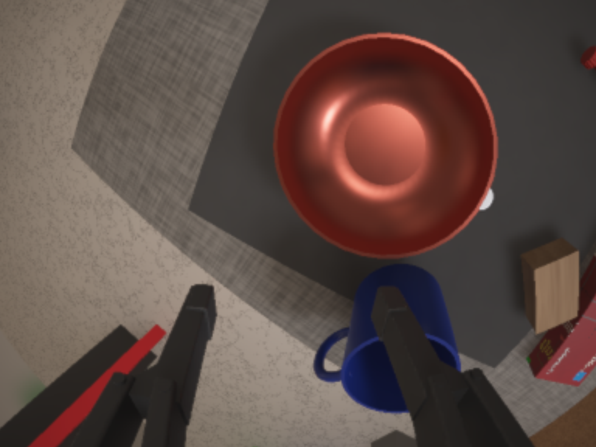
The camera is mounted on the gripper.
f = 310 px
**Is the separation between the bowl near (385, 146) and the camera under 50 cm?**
yes

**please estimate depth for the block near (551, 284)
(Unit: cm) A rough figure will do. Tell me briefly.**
It's roughly 21 cm from the lens.

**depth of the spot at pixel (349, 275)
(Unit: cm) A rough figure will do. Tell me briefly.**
About 30 cm from the camera.

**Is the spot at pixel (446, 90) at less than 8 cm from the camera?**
no

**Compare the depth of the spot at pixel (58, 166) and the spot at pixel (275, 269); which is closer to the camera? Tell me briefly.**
The spot at pixel (275, 269) sits closer.

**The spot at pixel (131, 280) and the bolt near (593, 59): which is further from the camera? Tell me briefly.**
The spot at pixel (131, 280) is further away.

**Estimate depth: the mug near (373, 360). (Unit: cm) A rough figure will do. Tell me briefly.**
The camera is 27 cm from the mug near (373, 360).

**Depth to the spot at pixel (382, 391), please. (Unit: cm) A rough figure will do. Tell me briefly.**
It's roughly 23 cm from the lens.

